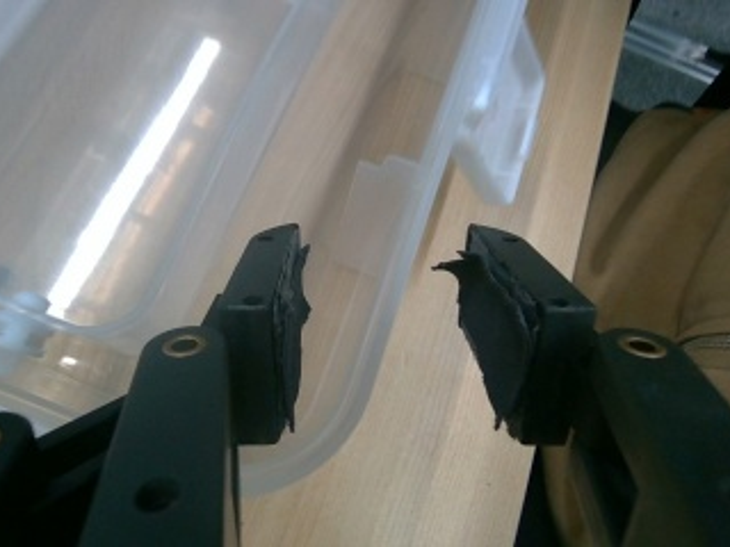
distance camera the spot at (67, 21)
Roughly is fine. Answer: 25 cm
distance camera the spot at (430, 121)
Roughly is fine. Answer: 27 cm
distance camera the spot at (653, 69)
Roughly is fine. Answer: 122 cm
